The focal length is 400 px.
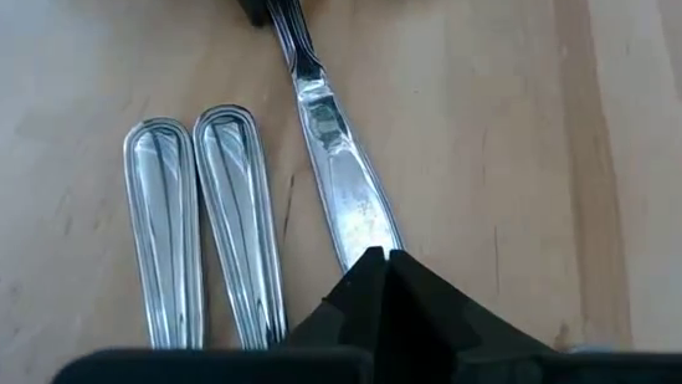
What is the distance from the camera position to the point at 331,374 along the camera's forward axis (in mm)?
34

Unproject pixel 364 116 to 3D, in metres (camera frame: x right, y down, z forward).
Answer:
(0.008, -0.024, 0.129)

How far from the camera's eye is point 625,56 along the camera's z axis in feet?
0.472

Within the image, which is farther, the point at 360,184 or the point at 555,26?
the point at 555,26

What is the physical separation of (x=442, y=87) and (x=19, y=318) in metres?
0.137

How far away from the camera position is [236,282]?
106mm

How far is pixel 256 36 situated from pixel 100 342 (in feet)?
0.341

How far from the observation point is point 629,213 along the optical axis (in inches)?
4.71

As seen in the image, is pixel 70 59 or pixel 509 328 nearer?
pixel 509 328

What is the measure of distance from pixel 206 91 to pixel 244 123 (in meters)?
0.019

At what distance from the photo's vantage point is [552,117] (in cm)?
13.2

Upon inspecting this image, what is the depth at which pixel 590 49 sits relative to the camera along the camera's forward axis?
0.145m

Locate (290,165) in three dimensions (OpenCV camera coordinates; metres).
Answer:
(-0.015, -0.008, 0.121)

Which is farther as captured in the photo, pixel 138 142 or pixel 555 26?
pixel 555 26

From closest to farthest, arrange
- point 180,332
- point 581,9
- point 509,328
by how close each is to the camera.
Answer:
1. point 509,328
2. point 180,332
3. point 581,9

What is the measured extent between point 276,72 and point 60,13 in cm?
7.9

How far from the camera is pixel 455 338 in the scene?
6.1 centimetres

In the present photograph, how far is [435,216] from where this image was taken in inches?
4.59

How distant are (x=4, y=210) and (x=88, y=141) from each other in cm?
2.8

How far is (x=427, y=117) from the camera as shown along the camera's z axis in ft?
0.427

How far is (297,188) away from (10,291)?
78 mm

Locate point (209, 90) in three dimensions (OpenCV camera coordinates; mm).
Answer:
(-42, -33, 130)

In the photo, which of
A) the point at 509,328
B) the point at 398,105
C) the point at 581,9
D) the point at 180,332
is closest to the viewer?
the point at 509,328
